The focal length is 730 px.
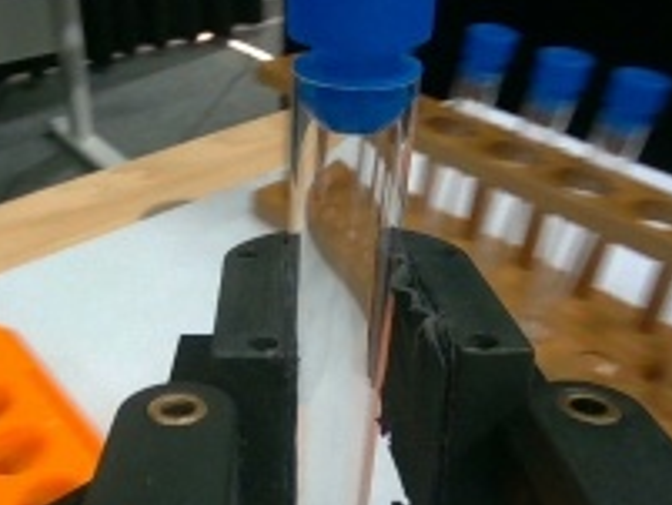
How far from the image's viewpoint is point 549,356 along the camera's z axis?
299 millimetres

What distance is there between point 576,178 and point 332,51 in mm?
233

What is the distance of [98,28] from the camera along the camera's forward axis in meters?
2.23

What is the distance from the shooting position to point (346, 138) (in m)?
0.07

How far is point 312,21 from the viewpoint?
63 millimetres

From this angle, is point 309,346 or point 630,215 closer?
point 309,346

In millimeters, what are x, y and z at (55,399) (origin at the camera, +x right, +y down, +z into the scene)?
(-85, 44, 210)

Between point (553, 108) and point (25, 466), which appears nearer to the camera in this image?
point (25, 466)

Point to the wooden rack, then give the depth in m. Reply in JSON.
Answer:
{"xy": [603, 222], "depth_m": 0.258}

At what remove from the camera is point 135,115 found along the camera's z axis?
6.588 ft

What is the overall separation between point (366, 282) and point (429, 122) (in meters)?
0.24

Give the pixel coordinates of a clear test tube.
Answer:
(349, 285)

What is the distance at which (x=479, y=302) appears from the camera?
84 mm

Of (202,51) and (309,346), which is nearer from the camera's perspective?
(309,346)

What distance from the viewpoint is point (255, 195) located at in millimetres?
393

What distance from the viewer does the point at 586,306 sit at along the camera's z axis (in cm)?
32.8

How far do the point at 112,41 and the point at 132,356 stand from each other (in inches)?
87.24

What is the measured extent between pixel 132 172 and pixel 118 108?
1680 mm

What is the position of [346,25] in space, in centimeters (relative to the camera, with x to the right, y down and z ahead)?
(0.1, -1.9, 6.2)
